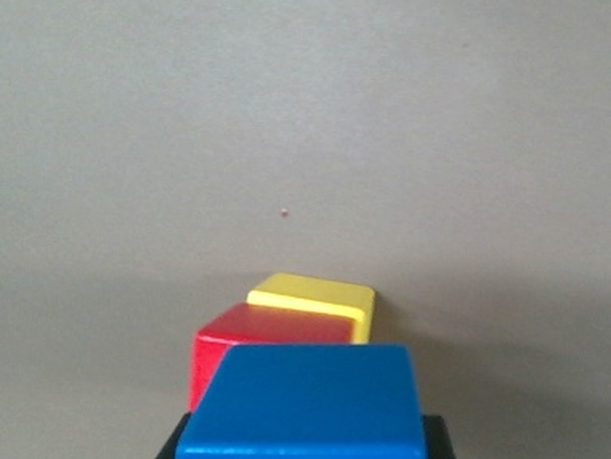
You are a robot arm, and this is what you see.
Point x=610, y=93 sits 268 millimetres from the camera.
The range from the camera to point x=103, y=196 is 318 millimetres.
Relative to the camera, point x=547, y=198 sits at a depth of 278 millimetres.
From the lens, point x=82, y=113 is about 315 millimetres away.
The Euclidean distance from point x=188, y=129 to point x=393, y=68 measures 103 millimetres.
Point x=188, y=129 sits 306 millimetres from the camera.
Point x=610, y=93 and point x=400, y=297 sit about 134 millimetres from each other.
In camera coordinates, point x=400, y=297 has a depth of 295 millimetres.
